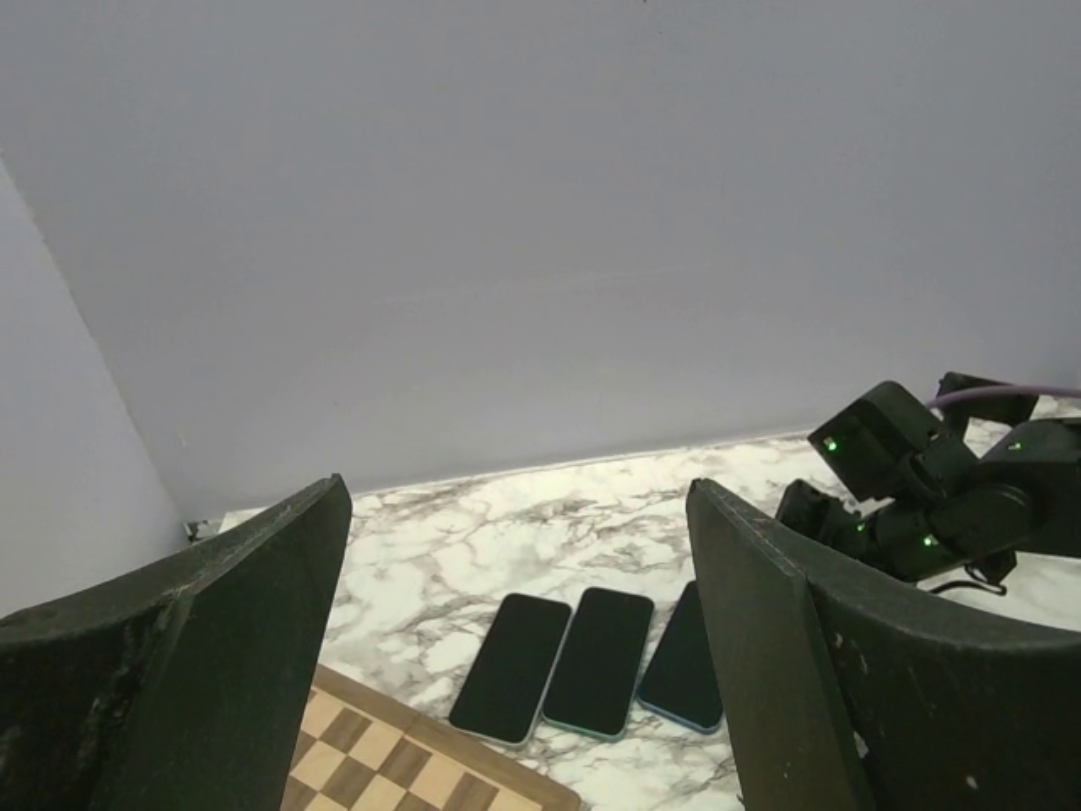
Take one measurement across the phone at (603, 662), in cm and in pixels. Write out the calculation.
True size ~ 6.6 cm
Edge pixels: (563, 653), (637, 671)
Apparent size = sqrt((637 - 563)**2 + (671 - 653)**2) = 76 px
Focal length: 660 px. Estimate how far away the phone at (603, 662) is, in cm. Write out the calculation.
Distance from the camera = focal length * true size / apparent size = 660 * 6.6 / 76 = 57.3 cm
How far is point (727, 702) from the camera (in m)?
0.120
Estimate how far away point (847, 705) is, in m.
0.073
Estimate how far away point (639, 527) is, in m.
0.727
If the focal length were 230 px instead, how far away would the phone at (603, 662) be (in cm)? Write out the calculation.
Distance from the camera = focal length * true size / apparent size = 230 * 6.6 / 76 = 20.0 cm
